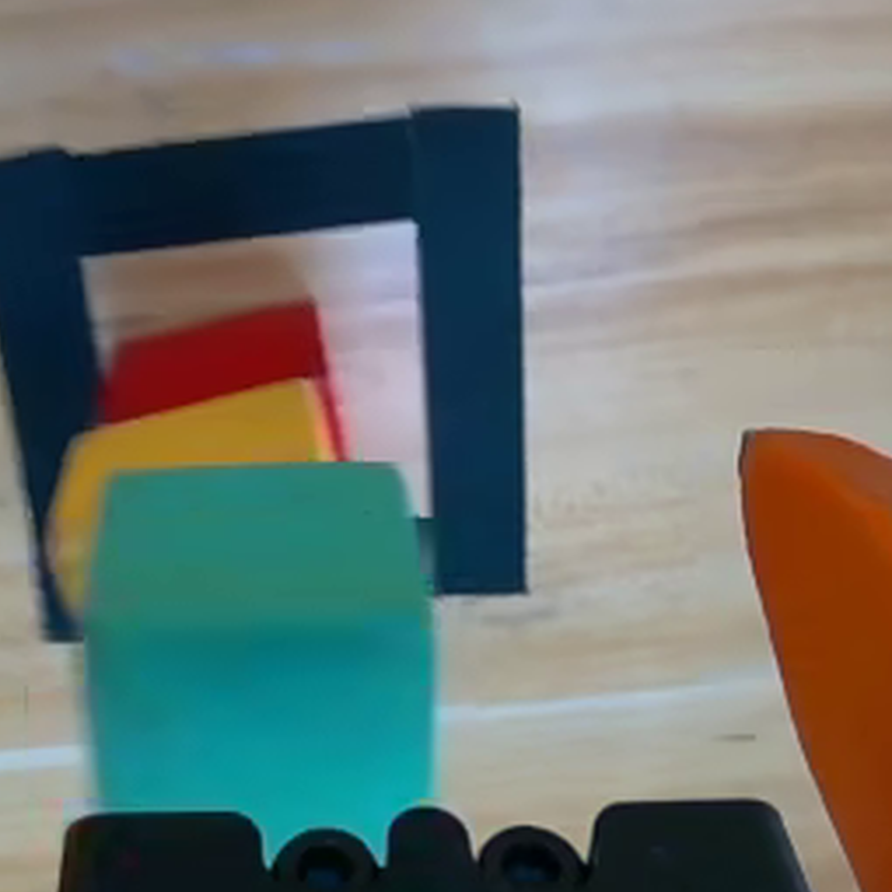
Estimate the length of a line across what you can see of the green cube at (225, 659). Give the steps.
Real span ≈ 3.8 cm
Edges: (85, 659), (432, 659)
Apparent span = 432 - 85 = 347 px
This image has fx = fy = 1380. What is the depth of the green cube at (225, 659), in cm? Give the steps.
Depth = focal length · real span / apparent span = 1380 · 3.8 / 347 = 15.1 cm
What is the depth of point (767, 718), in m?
0.303
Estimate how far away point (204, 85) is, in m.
0.246
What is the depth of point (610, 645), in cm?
29.5
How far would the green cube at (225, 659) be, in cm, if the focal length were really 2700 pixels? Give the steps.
Depth = focal length · real span / apparent span = 2700 · 3.8 / 347 = 29.6 cm
